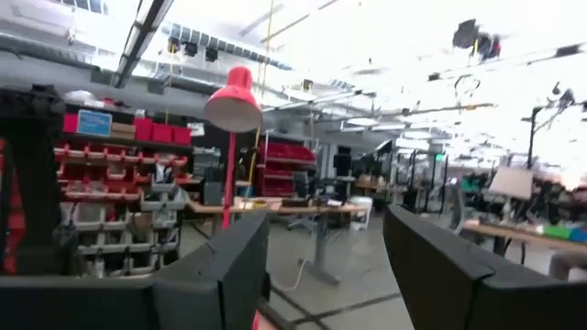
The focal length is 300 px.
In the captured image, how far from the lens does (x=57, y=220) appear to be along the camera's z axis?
1.633 ft

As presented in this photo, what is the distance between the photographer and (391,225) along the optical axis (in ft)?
0.321

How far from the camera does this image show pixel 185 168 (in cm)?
224.0

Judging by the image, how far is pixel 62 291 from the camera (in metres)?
0.035

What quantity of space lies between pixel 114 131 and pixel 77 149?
0.234 metres

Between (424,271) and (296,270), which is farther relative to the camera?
(296,270)

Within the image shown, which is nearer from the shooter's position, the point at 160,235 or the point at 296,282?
the point at 160,235

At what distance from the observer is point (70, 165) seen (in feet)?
6.073

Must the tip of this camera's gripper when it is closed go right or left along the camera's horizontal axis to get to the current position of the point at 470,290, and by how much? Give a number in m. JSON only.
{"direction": "right", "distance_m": 0.025}

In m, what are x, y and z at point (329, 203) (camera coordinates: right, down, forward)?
(0.348, 0.377, 2.973)

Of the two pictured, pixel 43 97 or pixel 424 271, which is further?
pixel 43 97

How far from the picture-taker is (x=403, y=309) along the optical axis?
2.469 metres

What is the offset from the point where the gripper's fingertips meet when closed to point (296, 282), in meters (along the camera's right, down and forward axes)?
(0.006, 1.096, 2.720)

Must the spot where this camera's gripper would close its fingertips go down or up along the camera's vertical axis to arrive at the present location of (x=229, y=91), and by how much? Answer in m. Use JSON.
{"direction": "up", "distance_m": 0.176}

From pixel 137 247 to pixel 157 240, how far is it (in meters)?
0.132

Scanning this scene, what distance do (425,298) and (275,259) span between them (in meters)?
3.499

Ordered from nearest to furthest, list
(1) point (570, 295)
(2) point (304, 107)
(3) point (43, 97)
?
(1) point (570, 295), (3) point (43, 97), (2) point (304, 107)

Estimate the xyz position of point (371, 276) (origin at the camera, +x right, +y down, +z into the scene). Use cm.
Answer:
(82.2, 117.5, 315.3)

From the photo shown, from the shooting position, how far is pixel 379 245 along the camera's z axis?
14.609 feet

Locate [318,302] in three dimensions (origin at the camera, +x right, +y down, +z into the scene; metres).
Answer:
(0.197, 1.134, 2.449)

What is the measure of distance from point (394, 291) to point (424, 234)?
3.103 metres

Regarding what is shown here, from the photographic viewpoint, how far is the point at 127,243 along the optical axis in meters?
1.988

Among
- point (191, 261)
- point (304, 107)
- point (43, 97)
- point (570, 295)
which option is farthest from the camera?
point (304, 107)

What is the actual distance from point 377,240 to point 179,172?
3.494 m

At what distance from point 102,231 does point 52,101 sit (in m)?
1.795

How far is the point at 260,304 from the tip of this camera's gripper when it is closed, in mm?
601

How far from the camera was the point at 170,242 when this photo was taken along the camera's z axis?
2.125 m
